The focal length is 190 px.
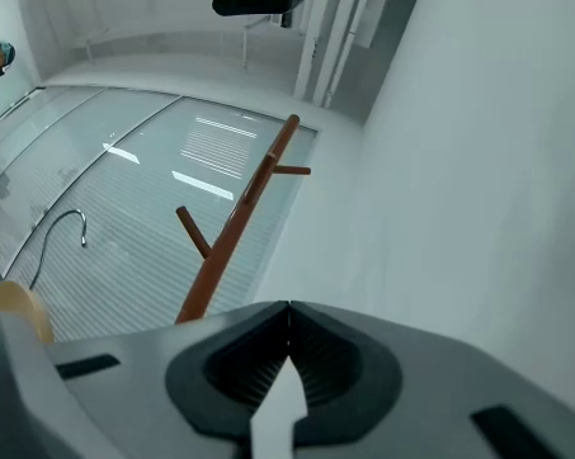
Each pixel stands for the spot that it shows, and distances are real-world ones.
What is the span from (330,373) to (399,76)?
3.073 ft

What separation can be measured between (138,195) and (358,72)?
1.427 meters

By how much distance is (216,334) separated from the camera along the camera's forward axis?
0.226ft

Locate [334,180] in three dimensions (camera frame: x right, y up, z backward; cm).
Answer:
(18.4, 18.9, -71.7)

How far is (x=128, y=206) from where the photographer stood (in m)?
0.601

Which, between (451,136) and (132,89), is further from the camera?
(132,89)

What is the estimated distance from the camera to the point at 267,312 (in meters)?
0.092

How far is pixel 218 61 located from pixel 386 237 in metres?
1.951

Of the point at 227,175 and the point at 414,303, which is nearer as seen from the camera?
the point at 414,303

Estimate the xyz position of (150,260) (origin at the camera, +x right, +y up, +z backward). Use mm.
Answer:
(-432, -106, -535)

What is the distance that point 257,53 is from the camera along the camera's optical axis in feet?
4.132

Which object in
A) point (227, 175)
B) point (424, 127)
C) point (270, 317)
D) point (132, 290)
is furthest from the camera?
point (227, 175)

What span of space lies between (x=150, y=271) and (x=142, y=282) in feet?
0.128

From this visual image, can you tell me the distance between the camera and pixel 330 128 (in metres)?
0.874

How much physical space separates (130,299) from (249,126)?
0.875 metres

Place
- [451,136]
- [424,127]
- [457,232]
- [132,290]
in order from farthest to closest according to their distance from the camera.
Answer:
[132,290] > [424,127] > [451,136] > [457,232]

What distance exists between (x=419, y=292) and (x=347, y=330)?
0.261 m

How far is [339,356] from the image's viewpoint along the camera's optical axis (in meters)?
0.068

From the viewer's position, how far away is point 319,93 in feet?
3.334

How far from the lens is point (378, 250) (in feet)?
1.373

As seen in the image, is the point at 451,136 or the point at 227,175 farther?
the point at 227,175

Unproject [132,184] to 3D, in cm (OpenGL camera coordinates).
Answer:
(-63.3, 17.0, -64.4)

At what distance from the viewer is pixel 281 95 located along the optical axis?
103.7cm
